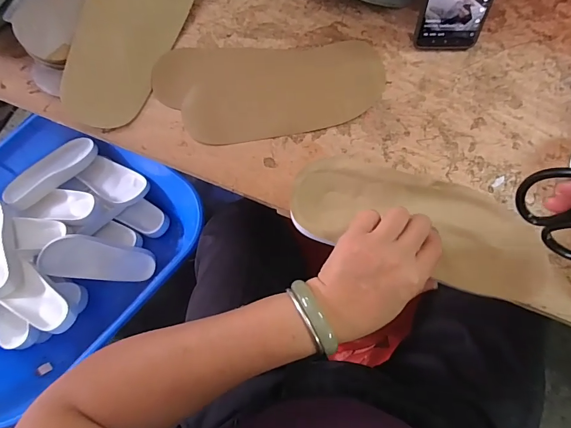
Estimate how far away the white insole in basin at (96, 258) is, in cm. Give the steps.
Opposite edges: (38, 254), (155, 262)
Real size: about 26.7 cm
Size in the image = sqrt((155 - 38)^2 + (262 - 254)^2) = 117 px
Focal length: about 370 px
Distance = focal length * real size / size in the image = 370 * 26.7 / 117 = 84.4 cm
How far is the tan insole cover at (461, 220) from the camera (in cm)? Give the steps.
Opposite edges: (295, 181), (549, 266)
Real size: about 26.7 cm
Size in the image = sqrt((549 - 295)^2 + (266 - 181)^2) = 268 px
Distance = focal length * real size / size in the image = 370 * 26.7 / 268 = 36.9 cm
